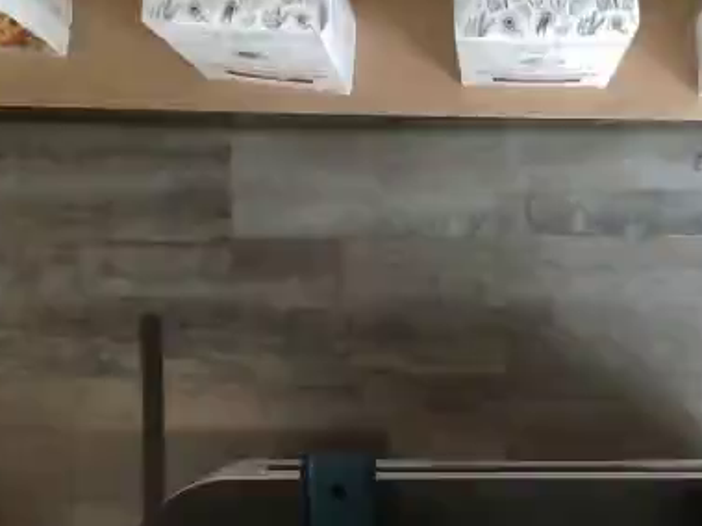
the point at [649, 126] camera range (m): 0.98
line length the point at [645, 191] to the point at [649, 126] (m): 0.06
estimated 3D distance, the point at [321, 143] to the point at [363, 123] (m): 0.04
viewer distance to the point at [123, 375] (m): 1.03
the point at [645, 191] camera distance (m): 0.98
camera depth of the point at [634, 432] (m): 0.97
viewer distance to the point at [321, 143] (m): 1.02
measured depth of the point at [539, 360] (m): 0.98
